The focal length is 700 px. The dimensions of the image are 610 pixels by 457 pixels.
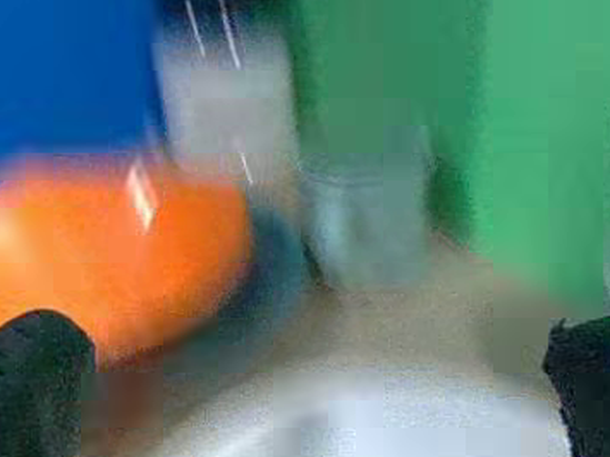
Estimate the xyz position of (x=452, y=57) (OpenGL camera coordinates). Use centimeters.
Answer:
(8.3, 9.6, -40.7)

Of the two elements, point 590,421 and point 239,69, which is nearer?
point 590,421

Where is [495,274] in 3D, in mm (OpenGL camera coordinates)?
(111, -27, -412)

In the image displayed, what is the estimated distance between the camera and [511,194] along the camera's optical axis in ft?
1.294

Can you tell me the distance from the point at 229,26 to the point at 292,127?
89 mm

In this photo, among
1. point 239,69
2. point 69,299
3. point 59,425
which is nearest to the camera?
point 59,425

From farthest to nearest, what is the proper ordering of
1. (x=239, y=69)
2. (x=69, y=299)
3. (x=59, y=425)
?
(x=239, y=69) → (x=69, y=299) → (x=59, y=425)

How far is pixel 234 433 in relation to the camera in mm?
218

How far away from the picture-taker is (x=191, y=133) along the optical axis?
54.1 centimetres

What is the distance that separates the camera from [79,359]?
0.304ft

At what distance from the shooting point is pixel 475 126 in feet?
1.325

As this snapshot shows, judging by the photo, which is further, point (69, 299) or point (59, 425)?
point (69, 299)

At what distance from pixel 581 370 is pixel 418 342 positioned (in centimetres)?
27.0

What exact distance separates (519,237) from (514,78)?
0.088m

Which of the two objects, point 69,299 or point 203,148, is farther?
point 203,148

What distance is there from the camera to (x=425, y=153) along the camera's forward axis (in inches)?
15.25

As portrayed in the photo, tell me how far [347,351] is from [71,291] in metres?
0.161

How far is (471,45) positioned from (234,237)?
168 mm

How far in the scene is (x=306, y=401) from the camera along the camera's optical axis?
226 millimetres

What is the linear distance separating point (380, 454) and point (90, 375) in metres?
0.154

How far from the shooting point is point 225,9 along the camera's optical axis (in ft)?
1.675

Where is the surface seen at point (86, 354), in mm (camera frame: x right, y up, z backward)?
(-31, -18, -95)

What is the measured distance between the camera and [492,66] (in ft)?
1.254
